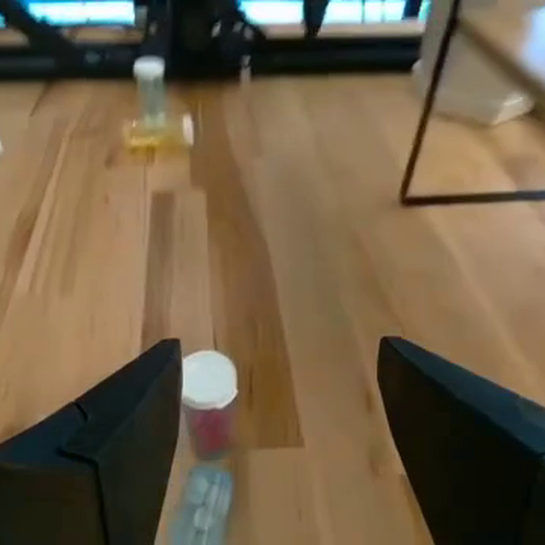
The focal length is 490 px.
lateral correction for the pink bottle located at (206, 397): left
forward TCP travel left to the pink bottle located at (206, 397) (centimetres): 7.7
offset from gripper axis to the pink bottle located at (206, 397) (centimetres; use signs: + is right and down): (-2.5, 6.4)
